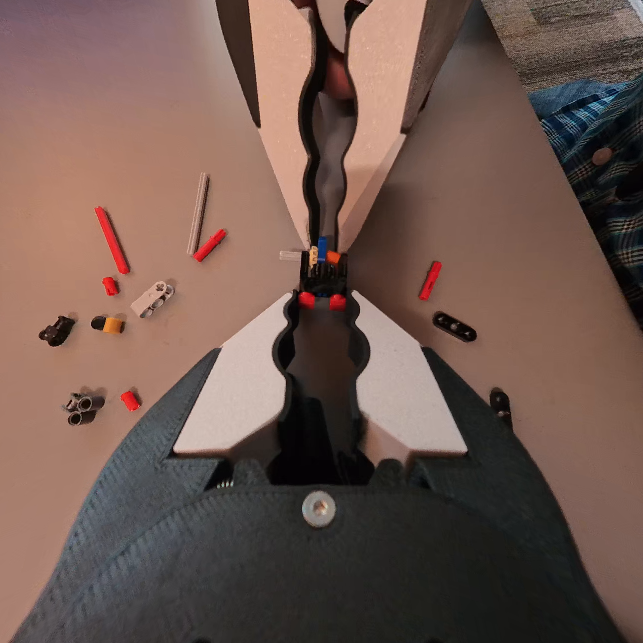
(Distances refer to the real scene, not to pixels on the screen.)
How far apart, point to point, are point (612, 161) and point (268, 178)? I'd say 8.7 inches.
Please compute the straight-line distance between point (488, 216) and point (198, 19). 10.0 inches or so.
Along the viewing direction, how far away is point (612, 161)? Close to 6.8 inches.
Point (222, 190) — depth? I'd estimate 6.7 inches.
What distance separates point (599, 320) from the camera? Depth: 5.9 inches.
What's the camera's distance to point (191, 93)? The camera is 7.4 inches from point (191, 93).
Which is closer: point (488, 216), point (198, 19)? Point (488, 216).
Please give distance of point (599, 320) from point (222, 190). That's roughly 9.1 inches.
